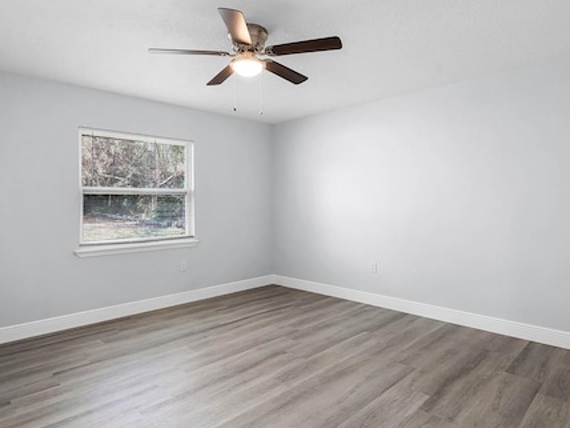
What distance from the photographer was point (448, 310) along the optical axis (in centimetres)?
418

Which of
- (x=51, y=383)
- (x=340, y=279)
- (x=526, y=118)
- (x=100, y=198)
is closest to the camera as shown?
(x=51, y=383)

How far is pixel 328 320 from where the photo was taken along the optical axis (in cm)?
425

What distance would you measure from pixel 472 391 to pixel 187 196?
3.79 metres

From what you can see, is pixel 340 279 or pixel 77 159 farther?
pixel 340 279

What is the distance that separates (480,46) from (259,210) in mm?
3635

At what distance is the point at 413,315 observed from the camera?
4409mm

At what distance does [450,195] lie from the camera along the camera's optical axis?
412 centimetres

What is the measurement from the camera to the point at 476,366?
122 inches

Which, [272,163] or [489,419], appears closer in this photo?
[489,419]

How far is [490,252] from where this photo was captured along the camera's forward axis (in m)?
3.87

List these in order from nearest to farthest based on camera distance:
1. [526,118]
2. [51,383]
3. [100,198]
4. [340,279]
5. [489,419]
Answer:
1. [489,419]
2. [51,383]
3. [526,118]
4. [100,198]
5. [340,279]

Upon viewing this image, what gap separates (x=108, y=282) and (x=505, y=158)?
4.30 meters

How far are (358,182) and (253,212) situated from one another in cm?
169

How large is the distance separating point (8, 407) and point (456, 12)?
3.86 m

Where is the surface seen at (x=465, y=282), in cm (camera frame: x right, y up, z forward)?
(186, -69, 405)

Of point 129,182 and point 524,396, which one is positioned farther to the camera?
point 129,182

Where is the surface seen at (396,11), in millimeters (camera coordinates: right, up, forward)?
(732, 1337, 2505)

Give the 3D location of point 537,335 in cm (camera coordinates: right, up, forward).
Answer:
(229, -109, 360)

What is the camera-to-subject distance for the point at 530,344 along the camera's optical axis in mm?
3544

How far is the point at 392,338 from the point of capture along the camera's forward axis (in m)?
3.72

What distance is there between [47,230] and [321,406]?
311 cm

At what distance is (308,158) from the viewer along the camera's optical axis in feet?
18.1
